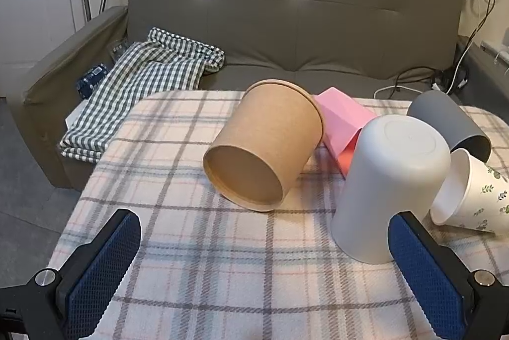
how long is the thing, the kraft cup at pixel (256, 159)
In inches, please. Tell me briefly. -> At its longest, the kraft cup at pixel (256, 159) measures roughly 4.6 inches.
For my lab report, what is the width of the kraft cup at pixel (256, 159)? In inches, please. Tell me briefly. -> In reality, the kraft cup at pixel (256, 159) is 2.8 inches wide.
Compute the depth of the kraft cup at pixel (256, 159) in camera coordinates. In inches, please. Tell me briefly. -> In camera coordinates, the kraft cup at pixel (256, 159) has a depth of 8.5 inches.
